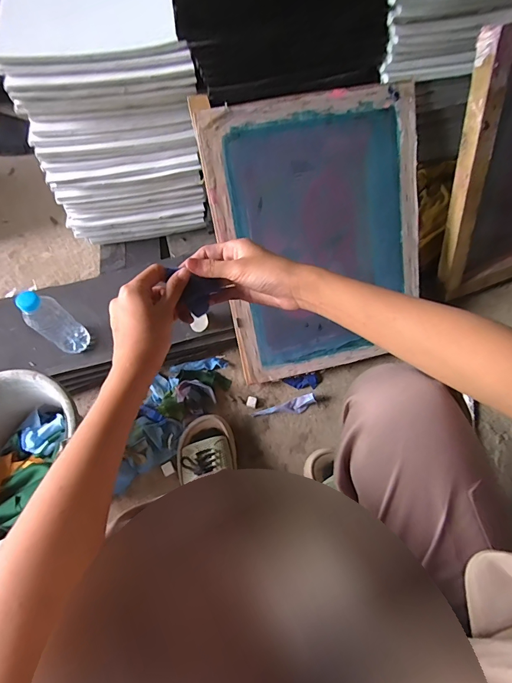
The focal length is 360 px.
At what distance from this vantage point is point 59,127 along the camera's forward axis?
64.6 centimetres

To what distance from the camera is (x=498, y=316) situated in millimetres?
744

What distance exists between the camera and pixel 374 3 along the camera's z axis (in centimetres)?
54.1

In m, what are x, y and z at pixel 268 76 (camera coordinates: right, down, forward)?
(0.022, -0.466, 0.640)

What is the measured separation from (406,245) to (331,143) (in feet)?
0.74

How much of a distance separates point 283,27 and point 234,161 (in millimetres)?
247

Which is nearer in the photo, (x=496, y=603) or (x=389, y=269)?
(x=496, y=603)

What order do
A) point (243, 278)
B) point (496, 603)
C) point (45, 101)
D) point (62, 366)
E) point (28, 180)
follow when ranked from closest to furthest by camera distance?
point (496, 603)
point (243, 278)
point (45, 101)
point (62, 366)
point (28, 180)

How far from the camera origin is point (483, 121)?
1.894 feet

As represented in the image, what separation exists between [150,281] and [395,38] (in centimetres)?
56.0

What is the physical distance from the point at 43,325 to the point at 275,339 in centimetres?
39.5

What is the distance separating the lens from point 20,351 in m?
0.70

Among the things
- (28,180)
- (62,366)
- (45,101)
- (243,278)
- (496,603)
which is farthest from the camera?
(28,180)

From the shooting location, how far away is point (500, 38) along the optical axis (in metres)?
0.51

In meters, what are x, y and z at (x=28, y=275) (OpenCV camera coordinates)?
(-0.538, -0.157, 0.862)

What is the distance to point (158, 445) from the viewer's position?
26.48 inches

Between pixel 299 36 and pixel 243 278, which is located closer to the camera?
pixel 243 278

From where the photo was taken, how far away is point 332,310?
33.6cm

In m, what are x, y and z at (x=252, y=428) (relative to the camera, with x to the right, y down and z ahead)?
(-0.006, 0.167, 0.699)

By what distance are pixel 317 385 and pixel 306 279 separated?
0.44 metres

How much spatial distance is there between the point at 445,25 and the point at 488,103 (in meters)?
0.14

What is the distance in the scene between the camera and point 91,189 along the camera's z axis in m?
0.72

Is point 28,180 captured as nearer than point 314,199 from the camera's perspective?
No
